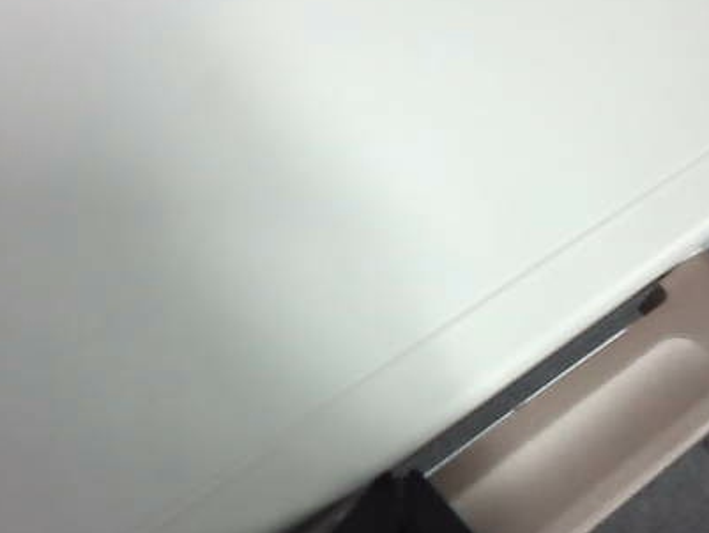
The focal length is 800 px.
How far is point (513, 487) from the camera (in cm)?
13.2
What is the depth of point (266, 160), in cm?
12.8
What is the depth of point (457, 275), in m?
0.122
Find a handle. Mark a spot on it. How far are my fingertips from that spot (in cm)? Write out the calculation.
Where the fingertips would meet: pixel (409, 493), depth: about 12.3 cm
Handle: pixel (619, 425), depth: about 13.8 cm
Ahead = object depth - fingertip depth = 13.8 - 12.3 = 1.5 cm
Right of the fingertips: about 3.6 cm
Down from the fingertips: about -0.8 cm
Distance = sqrt(ahead^2 + right^2 + down^2) = sqrt(1.5^2 + 3.6^2 + (-0.8)^2) = 4.0 cm
